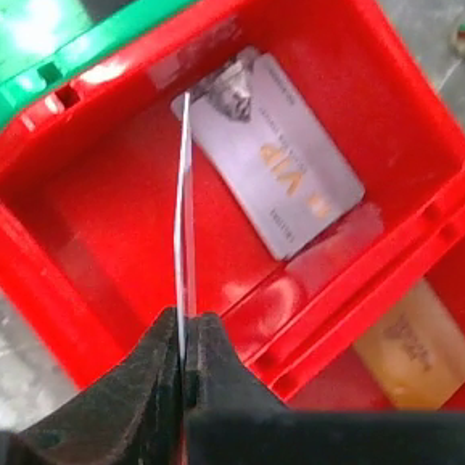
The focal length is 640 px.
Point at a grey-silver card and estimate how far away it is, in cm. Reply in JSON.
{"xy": [279, 177], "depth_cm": 30.5}
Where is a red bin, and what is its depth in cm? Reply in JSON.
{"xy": [98, 208], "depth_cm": 28.4}
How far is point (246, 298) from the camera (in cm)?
29.9
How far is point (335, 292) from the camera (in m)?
0.23
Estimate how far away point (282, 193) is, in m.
0.30
